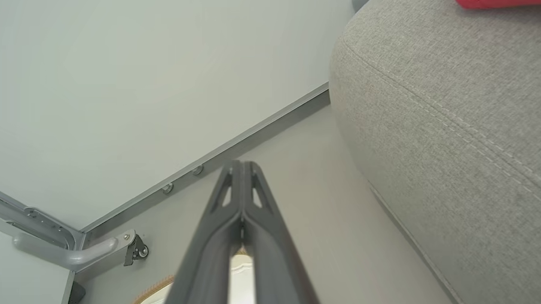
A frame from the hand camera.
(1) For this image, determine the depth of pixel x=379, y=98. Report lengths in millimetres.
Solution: Approximately 282 millimetres.
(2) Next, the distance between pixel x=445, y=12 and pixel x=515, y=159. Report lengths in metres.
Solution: It's about 0.139 metres.
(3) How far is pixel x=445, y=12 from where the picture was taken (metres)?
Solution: Maybe 0.253 metres.
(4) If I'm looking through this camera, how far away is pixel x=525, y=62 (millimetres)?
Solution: 195 millimetres from the camera.
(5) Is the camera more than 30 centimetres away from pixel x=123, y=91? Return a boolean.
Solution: True
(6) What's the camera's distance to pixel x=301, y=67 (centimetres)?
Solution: 65.2 centimetres from the camera.
